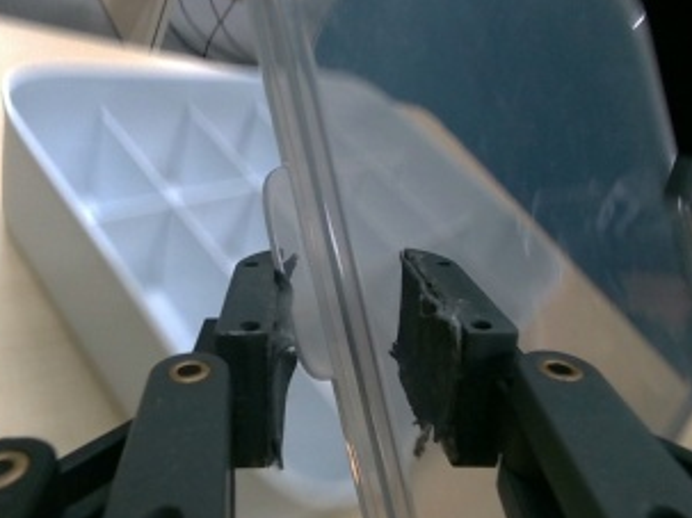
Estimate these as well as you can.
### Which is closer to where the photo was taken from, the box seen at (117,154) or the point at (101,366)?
The point at (101,366) is the nearer one.

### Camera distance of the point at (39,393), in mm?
Its depth is about 206 mm.

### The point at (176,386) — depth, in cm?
Looks like 6.5 cm.

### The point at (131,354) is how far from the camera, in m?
Maybe 0.201 m.

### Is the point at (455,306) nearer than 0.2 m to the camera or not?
yes

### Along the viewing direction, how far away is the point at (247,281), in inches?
3.7 in from the camera.

